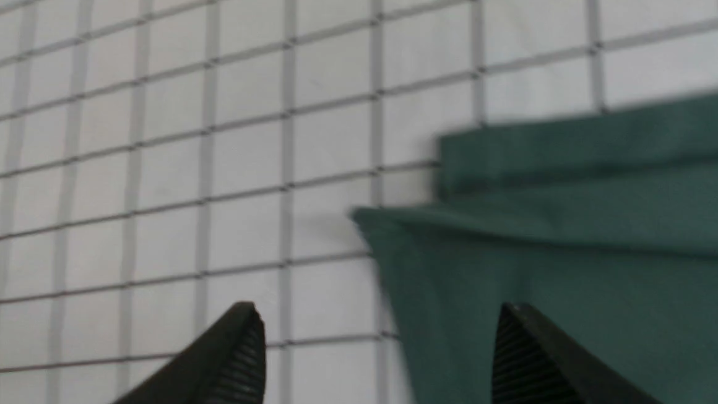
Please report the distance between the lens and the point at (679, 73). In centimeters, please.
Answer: 24.7 centimeters.
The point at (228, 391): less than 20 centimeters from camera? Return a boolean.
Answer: True
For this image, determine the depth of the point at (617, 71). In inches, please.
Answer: 10.1 inches.
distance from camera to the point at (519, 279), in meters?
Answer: 0.262 meters.
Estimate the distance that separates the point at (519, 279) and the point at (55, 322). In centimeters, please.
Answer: 28.1 centimeters.
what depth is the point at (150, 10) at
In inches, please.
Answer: 14.4 inches.
